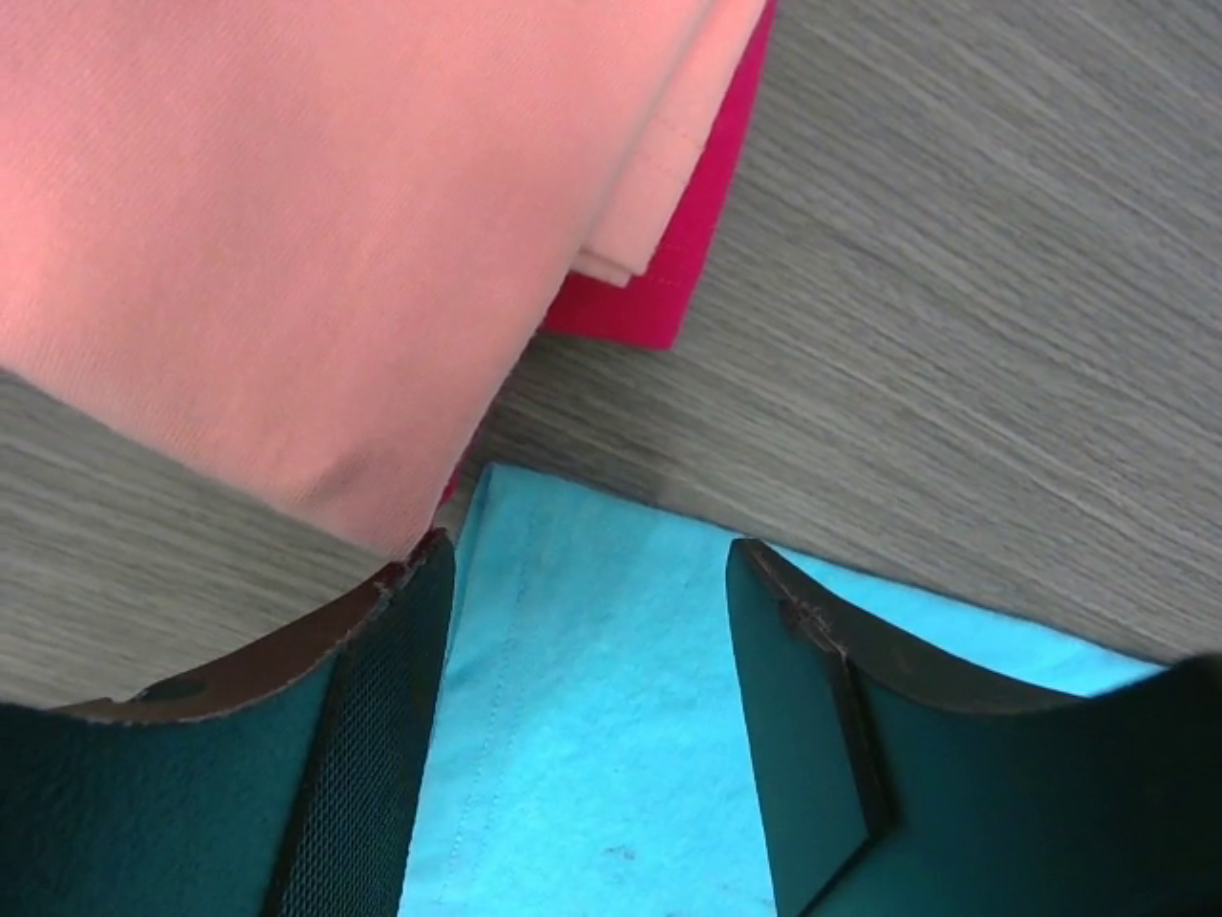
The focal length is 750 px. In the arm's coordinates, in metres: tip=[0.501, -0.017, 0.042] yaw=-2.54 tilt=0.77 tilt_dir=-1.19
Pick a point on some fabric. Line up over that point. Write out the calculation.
Fabric: pixel (642, 314)
Where the gripper would land: (574, 528)
Error right in the image ~ 0.011 m
Error up in the image ~ 0.048 m
Image right, in the arm's axes = (cos(yaw), sin(yaw)) = (cos(-2.54), sin(-2.54)) = (-0.824, -0.566)
Image up, in the arm's axes = (-sin(yaw), cos(yaw)) = (0.566, -0.824)
Move = error right * image right + error up * image up = 0.011 * (-0.824, -0.566) + 0.048 * (0.566, -0.824) = (0.018, -0.046) m
New position = tip + move = (0.501, -0.017) + (0.018, -0.046) = (0.519, -0.063) m
Distance to move = sqrt(0.018**2 + (-0.046)**2) = 0.049 m
Already lined up (within 0.02 m)? 0.049 >= 0.02, so no
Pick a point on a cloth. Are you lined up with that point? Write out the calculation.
Cloth: pixel (587, 788)
Where the gripper would land: (574, 528)
Error right in the image ~ 0.004 m
Error up in the image ~ -0.066 m
Image right, in the arm's axes = (cos(yaw), sin(yaw)) = (cos(-2.54), sin(-2.54)) = (-0.824, -0.566)
Image up, in the arm's axes = (-sin(yaw), cos(yaw)) = (0.566, -0.824)
Move = error right * image right + error up * image up = 0.004 * (-0.824, -0.566) + (-0.066) * (0.566, -0.824) = (-0.041, 0.052) m
New position = tip + move = (0.501, -0.017) + (-0.041, 0.052) = (0.460, 0.035) m
Distance to move = sqrt((-0.041)**2 + 0.052**2) = 0.066 m
Lined up (within 0.02 m)? 0.066 >= 0.02, so no
